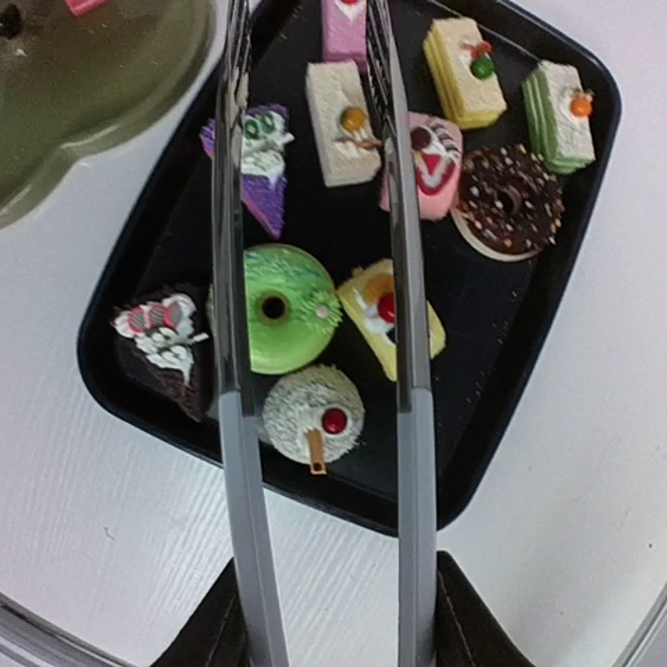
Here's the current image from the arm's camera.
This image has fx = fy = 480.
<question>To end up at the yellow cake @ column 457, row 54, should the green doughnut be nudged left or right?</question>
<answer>Right</answer>
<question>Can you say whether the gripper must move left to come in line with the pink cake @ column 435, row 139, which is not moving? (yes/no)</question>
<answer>No</answer>
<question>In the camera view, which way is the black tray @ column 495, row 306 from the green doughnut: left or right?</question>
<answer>Right</answer>
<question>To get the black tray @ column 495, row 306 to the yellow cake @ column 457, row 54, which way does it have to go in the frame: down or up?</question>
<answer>Up</answer>
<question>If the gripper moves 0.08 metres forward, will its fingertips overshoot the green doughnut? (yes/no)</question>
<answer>No</answer>
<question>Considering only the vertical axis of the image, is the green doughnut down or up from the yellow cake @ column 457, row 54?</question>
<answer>Down</answer>
